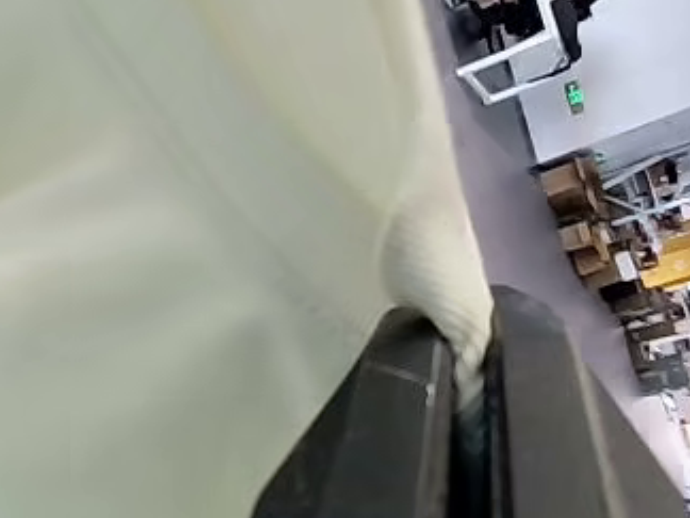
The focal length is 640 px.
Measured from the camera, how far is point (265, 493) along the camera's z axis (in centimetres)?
6.7

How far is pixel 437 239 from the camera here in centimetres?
7.9

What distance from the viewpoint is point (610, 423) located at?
62mm

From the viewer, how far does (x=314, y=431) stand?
68 millimetres

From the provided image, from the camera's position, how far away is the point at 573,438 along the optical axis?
0.197ft

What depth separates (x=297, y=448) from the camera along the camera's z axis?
0.222 ft
